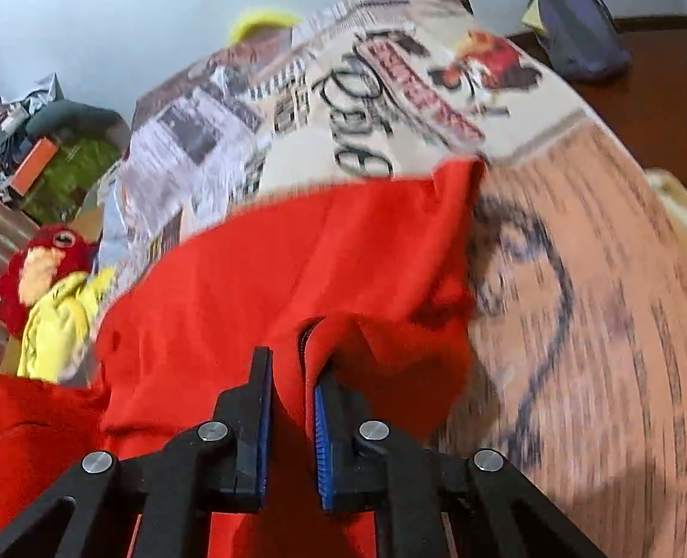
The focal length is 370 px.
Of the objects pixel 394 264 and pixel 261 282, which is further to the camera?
pixel 261 282

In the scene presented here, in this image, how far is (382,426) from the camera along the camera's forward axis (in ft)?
0.263

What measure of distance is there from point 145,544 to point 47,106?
6.353ft

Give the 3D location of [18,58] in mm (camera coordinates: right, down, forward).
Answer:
(-1575, -1125, 1054)

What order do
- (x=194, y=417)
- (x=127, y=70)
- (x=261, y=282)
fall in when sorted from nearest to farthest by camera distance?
(x=194, y=417) → (x=261, y=282) → (x=127, y=70)

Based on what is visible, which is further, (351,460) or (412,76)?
(412,76)

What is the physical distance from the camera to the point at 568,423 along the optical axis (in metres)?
0.176

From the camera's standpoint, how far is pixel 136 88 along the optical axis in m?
1.367

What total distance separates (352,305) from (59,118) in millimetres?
1746

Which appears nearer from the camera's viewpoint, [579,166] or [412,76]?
[579,166]

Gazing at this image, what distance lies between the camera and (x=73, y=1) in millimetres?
916

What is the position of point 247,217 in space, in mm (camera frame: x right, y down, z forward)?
(-89, -58, 336)

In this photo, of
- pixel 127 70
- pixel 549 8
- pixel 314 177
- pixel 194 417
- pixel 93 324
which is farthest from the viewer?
pixel 127 70

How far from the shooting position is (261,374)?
0.320ft

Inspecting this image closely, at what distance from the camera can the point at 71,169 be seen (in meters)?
1.315

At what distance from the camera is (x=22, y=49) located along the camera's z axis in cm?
102.2

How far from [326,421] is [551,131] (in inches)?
14.47

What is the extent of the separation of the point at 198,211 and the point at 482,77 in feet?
1.414

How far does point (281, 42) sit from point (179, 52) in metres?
0.986

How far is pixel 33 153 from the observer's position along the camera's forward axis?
43.46 inches

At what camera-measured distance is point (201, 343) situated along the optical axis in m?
0.300

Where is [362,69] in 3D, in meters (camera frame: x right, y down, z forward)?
(0.035, -0.287, 0.453)

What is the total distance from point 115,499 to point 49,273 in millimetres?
824
